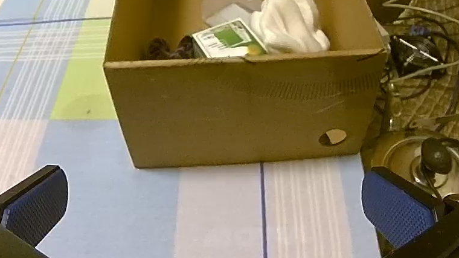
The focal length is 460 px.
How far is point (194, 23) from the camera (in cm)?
56.1
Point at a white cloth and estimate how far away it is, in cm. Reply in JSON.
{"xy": [291, 20], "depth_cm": 44.5}
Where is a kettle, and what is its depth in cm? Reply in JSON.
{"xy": [433, 169], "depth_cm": 50.2}
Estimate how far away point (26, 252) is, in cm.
6.7
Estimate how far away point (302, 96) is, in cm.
34.9
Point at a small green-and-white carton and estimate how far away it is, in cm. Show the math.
Position in the image: (229, 40)
Endpoints: (194, 45), (254, 36)
Apparent size = sqrt((254 - 194)^2 + (45 - 36)^2) = 61 px
Actual size: about 6.0 cm
Distance = focal length * actual size / apparent size = 460 * 6.0 / 61 = 45.2 cm
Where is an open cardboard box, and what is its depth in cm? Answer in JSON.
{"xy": [247, 109], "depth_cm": 35.8}
